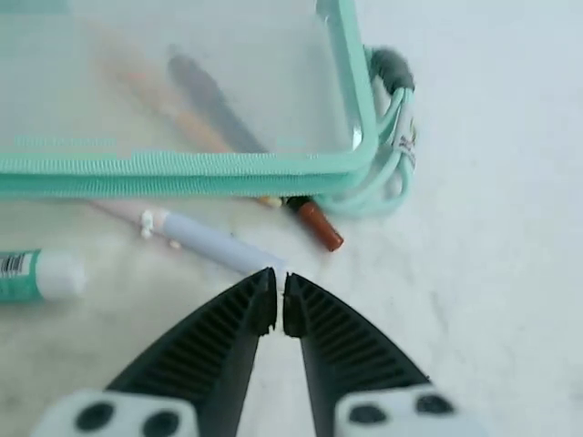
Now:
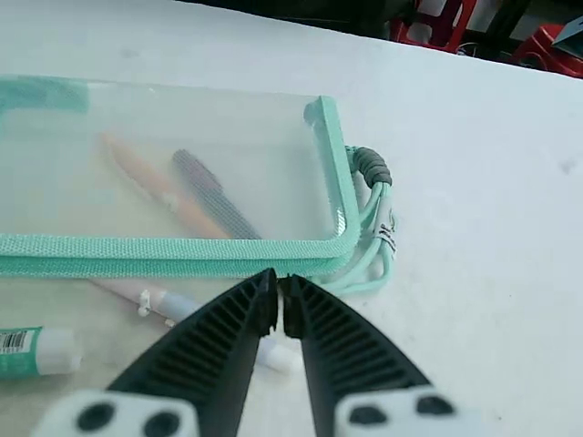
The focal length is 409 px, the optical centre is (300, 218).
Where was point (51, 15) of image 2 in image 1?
out of view
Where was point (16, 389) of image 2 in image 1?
[21, 312]
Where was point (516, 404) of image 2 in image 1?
[535, 322]
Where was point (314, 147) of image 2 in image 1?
[326, 48]
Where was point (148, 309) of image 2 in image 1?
[151, 231]
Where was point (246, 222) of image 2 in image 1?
[252, 136]
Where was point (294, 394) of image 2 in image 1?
hidden
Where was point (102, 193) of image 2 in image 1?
[92, 104]
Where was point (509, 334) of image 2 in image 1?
[533, 252]
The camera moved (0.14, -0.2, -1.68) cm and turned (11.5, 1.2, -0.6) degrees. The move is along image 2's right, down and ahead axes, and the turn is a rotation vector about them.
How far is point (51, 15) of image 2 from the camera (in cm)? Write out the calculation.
Match in image 1: out of view, so can't triangulate
Depth ≈ 33.3 cm
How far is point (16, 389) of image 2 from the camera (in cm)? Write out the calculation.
Match in image 1: (21, 312)
Lens distortion: small
With the camera's turn undone = (21, 312) rotated by (-11.5, -1.2, 0.6) degrees = (-14, 403)
Parallax in x = -14 - 16 = -30 px
Pixels from centre = -14 - 300 = -314 px
Depth = (focal length * move right - pixels from centre * move ahead) / parallax = (409 * 0.14 - (-314) * (-1.68)) / (-30) = (57.26 - 527.52) / (-30) = -470.26 / (-30) = 15.7 cm
